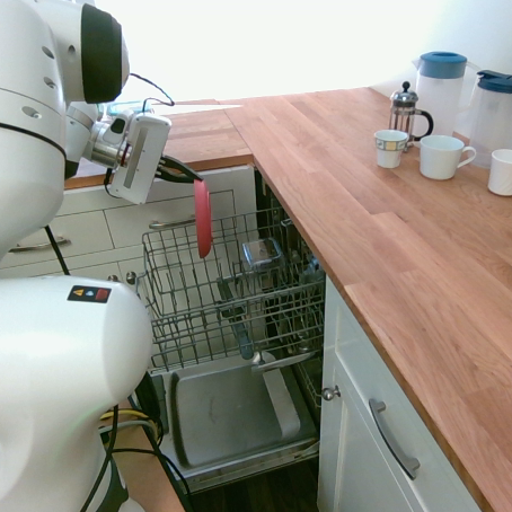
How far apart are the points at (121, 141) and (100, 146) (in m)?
0.040
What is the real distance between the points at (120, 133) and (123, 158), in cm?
5.3
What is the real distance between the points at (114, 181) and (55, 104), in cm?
31.4
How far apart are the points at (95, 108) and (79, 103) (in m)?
0.033
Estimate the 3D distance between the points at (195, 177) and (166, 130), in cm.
11.9
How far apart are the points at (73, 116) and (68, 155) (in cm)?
7.2
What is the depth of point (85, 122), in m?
0.813
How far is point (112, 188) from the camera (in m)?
0.959
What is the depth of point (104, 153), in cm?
89.8
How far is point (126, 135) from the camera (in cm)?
90.4
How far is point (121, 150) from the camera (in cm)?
91.5
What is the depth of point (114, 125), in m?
0.888
